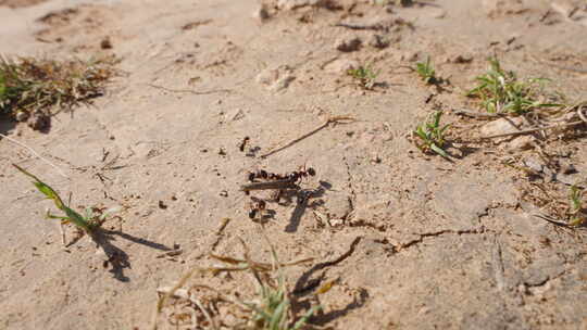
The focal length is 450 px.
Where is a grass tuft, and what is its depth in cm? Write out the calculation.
Location: (70, 213)
Opposite edges: (12, 164), (99, 226)
Apparent size = √((99 − 12)² + (226 − 164)²) = 107 px
Physical size ≈ 1.3 cm
Distance = focal length × physical size / apparent size = 450 × 1.3 / 107 = 5.5 cm
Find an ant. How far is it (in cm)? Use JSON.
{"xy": [282, 177], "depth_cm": 6.0}
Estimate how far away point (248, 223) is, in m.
0.056
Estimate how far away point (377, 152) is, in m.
0.064
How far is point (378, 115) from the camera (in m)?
0.071
